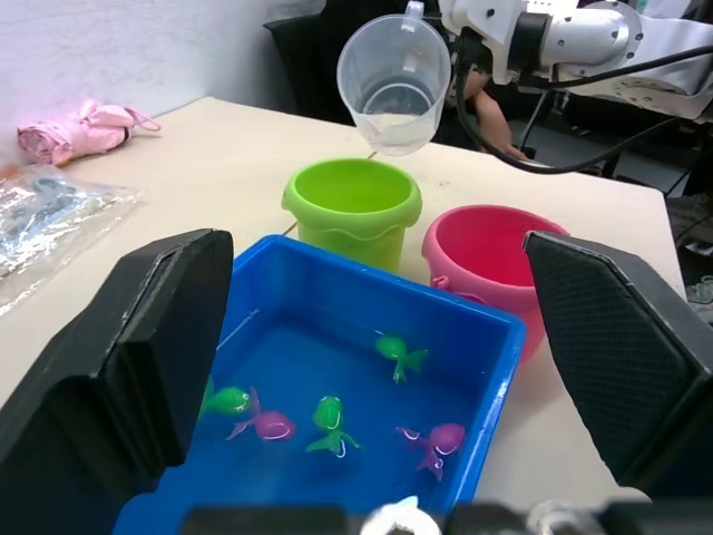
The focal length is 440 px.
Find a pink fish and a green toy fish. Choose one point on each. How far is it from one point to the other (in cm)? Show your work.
Pink fish: at (443, 440), depth ≈ 26.0 cm
Green toy fish: at (328, 418), depth ≈ 26.7 cm
Difference across the image ≈ 7.1 cm
Depth difference = 26.7 − 26.0 = 0.7 cm
Straight-line distance = √(difference across the image² + depth difference²) = √(7.1² + 0.7²) = 7.1 cm
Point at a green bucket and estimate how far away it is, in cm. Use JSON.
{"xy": [348, 214], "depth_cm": 32.2}
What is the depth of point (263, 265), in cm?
32.3
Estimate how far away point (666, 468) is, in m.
0.06
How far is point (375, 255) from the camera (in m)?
0.35
